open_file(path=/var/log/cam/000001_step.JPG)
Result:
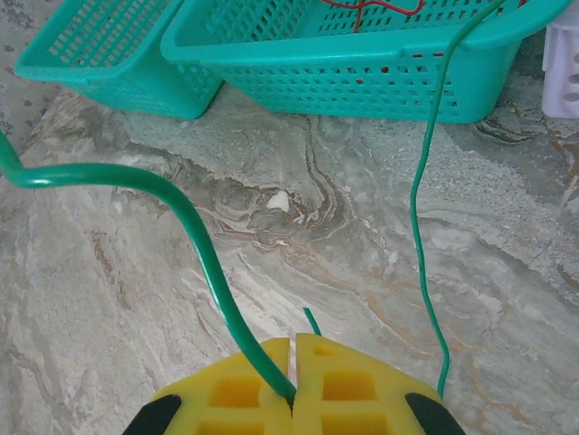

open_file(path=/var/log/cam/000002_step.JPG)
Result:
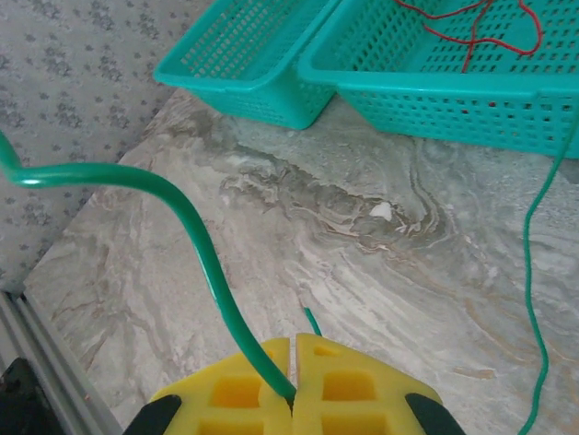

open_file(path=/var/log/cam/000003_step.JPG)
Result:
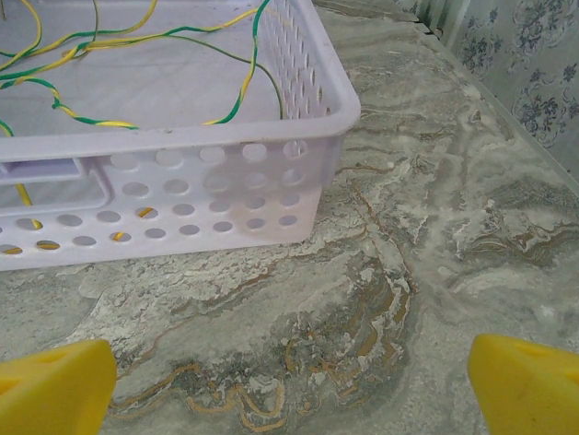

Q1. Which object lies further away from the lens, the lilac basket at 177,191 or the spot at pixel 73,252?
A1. That would be the spot at pixel 73,252.

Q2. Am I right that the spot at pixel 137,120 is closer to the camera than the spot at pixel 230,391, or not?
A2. no

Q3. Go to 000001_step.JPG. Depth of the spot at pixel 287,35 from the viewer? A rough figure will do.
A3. Depth: 36 centimeters.

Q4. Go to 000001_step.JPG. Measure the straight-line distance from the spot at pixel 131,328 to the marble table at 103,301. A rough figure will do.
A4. Roughly 5 centimeters in a straight line.

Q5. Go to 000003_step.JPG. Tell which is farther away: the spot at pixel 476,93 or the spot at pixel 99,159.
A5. The spot at pixel 476,93 is further.

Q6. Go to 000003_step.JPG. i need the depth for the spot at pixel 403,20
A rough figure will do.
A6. Close to 38 centimeters.

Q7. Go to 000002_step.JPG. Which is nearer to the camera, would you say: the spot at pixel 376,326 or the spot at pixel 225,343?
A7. Looks like the spot at pixel 376,326.

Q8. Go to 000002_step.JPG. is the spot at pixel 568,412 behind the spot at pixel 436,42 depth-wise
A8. no

